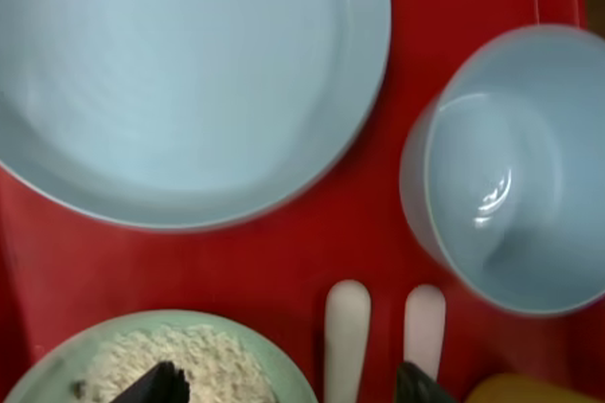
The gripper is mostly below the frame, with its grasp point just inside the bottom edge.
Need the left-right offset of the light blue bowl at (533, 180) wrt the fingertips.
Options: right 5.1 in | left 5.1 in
right 5.1 in
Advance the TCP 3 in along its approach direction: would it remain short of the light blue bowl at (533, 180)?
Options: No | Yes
Yes
